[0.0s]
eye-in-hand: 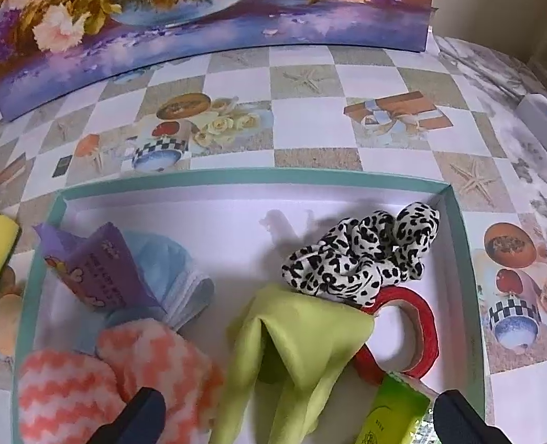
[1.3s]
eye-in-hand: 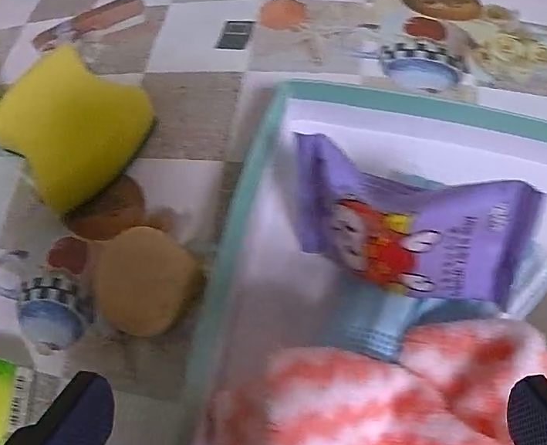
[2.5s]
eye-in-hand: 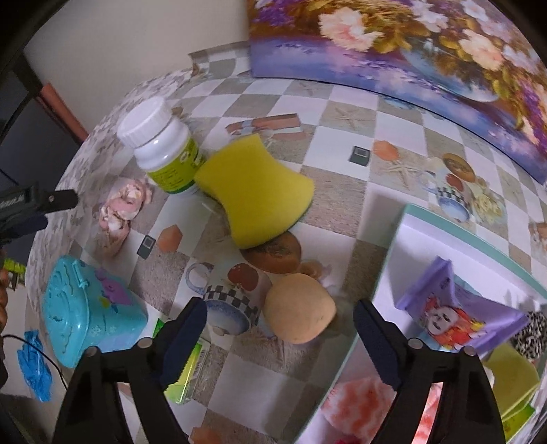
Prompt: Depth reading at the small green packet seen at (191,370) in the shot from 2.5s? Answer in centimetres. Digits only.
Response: 12.3

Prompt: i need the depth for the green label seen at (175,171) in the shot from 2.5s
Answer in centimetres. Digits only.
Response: 17.5

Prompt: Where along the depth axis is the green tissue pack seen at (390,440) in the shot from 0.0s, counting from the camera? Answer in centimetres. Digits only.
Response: 10.4

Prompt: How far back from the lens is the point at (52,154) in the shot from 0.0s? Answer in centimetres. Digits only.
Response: 28.9

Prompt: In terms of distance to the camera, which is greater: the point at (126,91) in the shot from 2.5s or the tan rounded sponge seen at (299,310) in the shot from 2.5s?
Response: point at (126,91) in the shot from 2.5s

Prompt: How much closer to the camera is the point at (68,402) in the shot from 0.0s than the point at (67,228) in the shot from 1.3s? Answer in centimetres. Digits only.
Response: 11.8

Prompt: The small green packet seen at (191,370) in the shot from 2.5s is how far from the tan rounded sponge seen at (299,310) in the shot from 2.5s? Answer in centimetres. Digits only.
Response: 9.6

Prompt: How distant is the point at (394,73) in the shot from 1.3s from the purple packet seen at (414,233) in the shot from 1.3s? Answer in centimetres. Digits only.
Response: 13.6

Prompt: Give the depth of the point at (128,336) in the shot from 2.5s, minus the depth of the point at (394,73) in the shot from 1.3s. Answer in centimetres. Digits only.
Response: -11.4

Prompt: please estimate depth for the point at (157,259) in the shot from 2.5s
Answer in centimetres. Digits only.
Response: 19.0

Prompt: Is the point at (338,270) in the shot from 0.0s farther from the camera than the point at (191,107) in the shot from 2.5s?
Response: No

